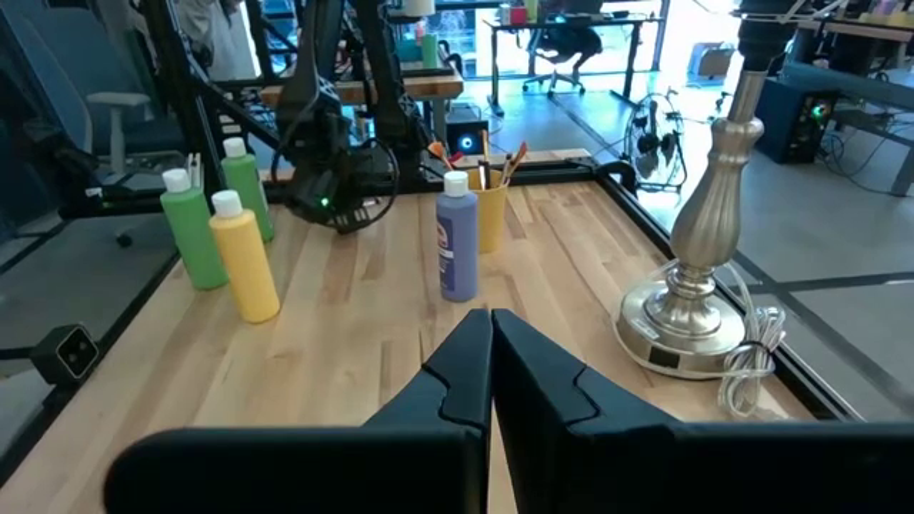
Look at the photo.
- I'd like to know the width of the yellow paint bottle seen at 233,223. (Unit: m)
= 0.04
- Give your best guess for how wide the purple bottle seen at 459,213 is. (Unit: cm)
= 5
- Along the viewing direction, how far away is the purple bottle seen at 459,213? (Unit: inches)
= 21
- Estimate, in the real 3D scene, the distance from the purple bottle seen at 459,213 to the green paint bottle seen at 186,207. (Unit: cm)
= 34
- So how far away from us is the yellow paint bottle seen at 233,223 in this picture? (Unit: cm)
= 50
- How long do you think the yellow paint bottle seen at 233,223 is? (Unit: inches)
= 7
